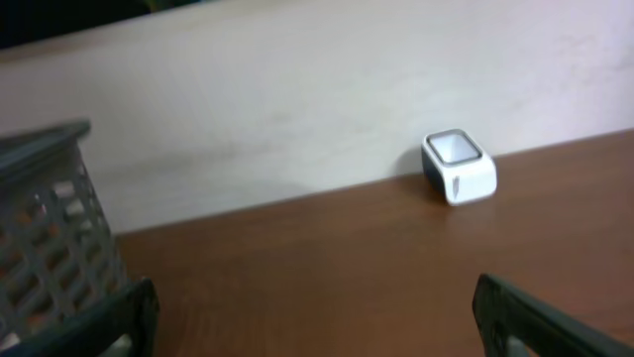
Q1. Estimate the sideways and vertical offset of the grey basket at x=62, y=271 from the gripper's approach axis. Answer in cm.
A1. You'd move 21.0 cm left and 11.2 cm down.

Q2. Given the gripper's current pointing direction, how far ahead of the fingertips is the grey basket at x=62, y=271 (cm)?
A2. Approximately 13.1 cm.

